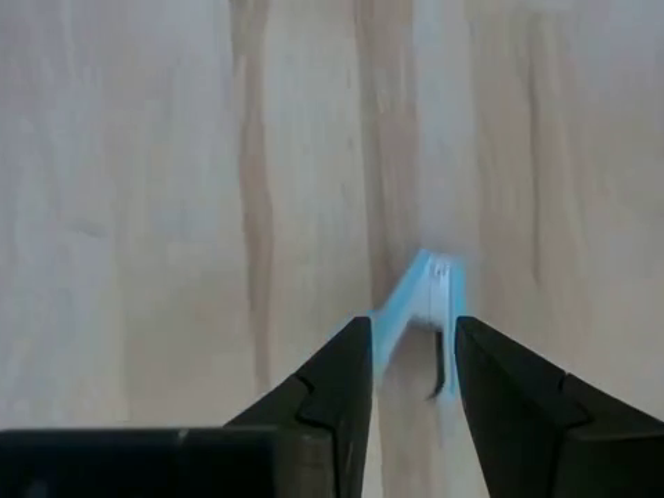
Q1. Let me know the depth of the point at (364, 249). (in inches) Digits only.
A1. 6.8

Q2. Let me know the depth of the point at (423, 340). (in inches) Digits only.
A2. 6.8

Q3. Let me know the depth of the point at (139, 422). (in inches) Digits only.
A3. 6.6

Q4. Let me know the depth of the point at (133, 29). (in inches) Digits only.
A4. 6.6

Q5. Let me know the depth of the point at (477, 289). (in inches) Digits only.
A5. 6.8

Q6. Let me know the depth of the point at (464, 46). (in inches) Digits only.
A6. 6.8

